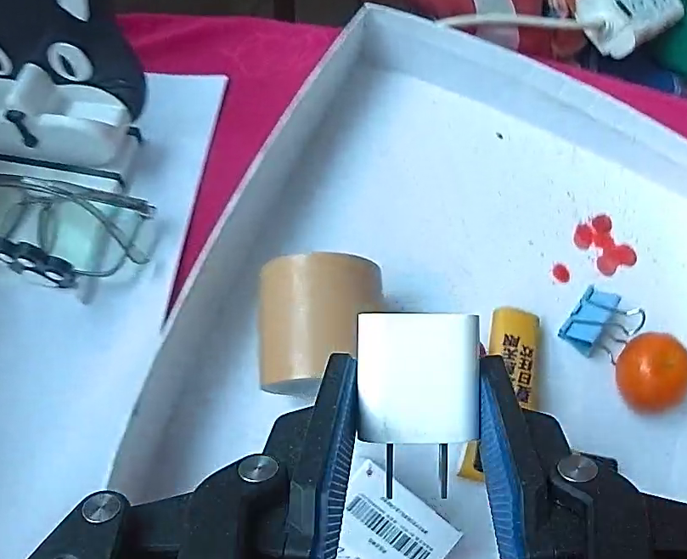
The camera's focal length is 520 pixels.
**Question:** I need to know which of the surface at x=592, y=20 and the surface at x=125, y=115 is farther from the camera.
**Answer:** The surface at x=592, y=20.

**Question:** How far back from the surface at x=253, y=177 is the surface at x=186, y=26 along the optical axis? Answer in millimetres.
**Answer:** Approx. 76 millimetres.

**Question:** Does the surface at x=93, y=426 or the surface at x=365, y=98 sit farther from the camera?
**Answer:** The surface at x=365, y=98.

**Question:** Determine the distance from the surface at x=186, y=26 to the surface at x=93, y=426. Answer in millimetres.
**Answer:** Approx. 239 millimetres.

